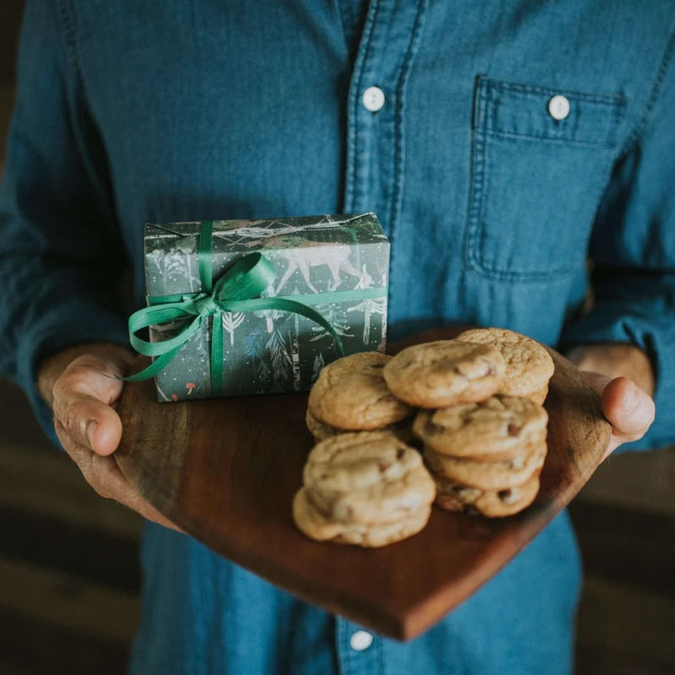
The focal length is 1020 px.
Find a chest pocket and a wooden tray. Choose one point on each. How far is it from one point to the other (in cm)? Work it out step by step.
Chest pocket: pixel (537, 176), depth ~ 75.7 cm
Wooden tray: pixel (263, 479), depth ~ 61.6 cm
Gap across the image ~ 28.2 cm
Depth gap = 75.7 - 61.6 = 14.1 cm
Total distance = sqrt(gap across the image**2 + depth gap**2) = sqrt(28.2**2 + 14.1**2) = 31.5 cm
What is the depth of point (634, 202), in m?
0.803
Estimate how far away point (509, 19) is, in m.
0.722
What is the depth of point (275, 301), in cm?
67.6
